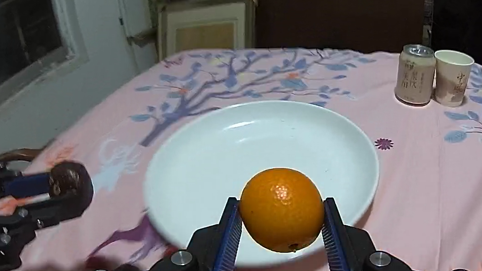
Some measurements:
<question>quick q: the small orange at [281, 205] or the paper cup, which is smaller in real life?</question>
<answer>The small orange</answer>
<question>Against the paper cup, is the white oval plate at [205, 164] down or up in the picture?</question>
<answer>Down</answer>
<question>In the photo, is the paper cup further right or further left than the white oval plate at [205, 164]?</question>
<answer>Right</answer>
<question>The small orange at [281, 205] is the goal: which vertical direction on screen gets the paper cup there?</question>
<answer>Down</answer>
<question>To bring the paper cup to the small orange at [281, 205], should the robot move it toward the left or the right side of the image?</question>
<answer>Left</answer>
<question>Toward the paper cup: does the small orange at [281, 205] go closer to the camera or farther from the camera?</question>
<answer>Farther</answer>
